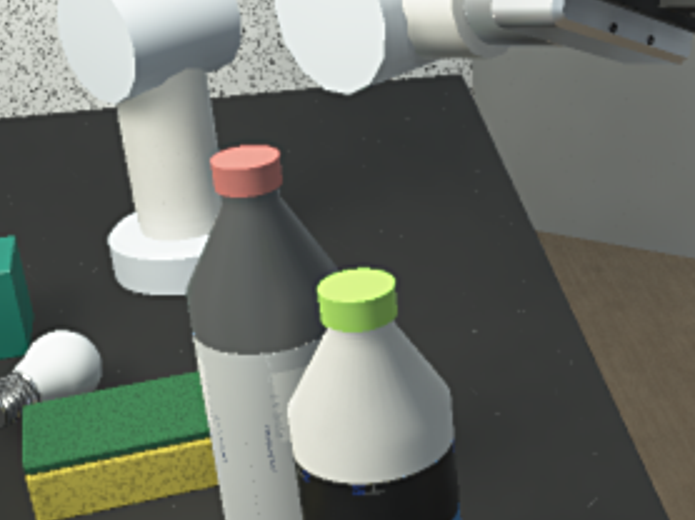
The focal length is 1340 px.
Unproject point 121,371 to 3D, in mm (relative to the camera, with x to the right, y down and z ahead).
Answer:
(-141, 70, 861)

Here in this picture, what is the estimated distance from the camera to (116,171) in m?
1.209

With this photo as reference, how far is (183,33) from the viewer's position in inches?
35.26

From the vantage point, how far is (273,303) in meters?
0.596

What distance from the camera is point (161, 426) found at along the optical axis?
28.33 inches

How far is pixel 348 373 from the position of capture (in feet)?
1.716

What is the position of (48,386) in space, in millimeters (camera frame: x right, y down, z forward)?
(-171, 73, 798)

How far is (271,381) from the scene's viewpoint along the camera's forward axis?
0.609 m

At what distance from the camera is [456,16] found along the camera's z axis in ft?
2.198

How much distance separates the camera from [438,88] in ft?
4.422
